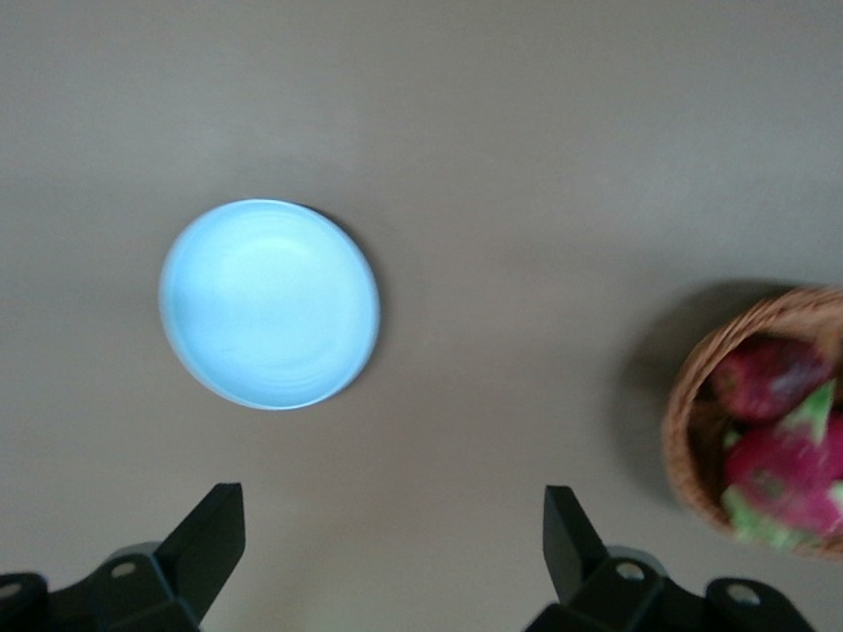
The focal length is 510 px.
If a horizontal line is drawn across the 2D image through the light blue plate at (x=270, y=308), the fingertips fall below it.
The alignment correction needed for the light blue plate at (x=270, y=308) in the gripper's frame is 5.4 inches to the left and 1.8 inches up.
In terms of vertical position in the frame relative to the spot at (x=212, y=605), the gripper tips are further up.
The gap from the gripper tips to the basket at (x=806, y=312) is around 16.3 inches.
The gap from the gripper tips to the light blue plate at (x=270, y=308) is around 14.1 inches.
